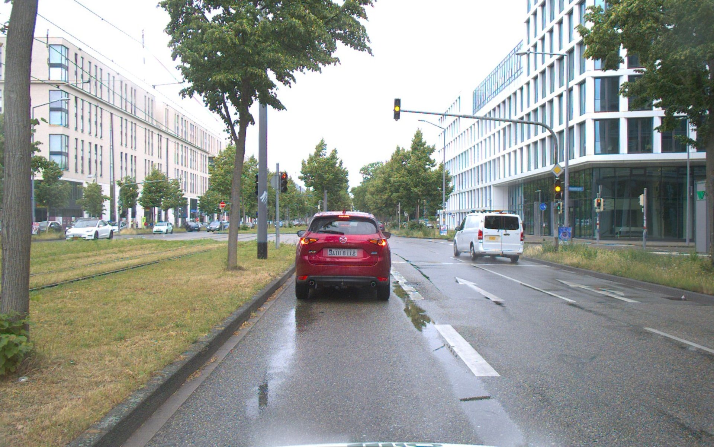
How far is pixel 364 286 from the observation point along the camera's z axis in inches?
450

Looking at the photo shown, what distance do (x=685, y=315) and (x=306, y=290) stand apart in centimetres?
662

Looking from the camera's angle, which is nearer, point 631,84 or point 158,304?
point 158,304

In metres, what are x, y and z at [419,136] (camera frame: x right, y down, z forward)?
(6.58, -9.27, 70.18)

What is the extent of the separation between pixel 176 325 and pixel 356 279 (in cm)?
417

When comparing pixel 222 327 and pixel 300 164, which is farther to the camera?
pixel 300 164

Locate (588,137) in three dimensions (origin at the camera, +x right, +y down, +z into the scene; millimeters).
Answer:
(19233, -6723, 51260)

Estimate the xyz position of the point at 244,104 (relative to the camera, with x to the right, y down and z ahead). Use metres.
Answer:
(-2.99, -2.76, 15.16)

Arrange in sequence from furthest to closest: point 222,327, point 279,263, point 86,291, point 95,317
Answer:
point 279,263 → point 86,291 → point 95,317 → point 222,327

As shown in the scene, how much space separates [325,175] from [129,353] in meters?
63.8

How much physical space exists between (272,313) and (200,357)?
3.86 metres

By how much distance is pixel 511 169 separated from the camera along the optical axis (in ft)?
247

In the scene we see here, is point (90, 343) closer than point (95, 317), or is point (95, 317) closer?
point (90, 343)

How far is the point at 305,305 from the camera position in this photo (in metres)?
10.9

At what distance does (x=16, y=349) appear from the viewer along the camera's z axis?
4.90 metres

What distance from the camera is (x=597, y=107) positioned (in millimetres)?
50864

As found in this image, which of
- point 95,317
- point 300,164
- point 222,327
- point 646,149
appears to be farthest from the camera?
point 300,164

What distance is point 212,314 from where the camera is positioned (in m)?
8.43

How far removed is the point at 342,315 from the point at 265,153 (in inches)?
446

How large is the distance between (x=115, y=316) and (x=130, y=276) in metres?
6.66

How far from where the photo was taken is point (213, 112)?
14485mm

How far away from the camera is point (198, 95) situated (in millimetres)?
14280

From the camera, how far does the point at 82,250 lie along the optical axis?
2549 cm
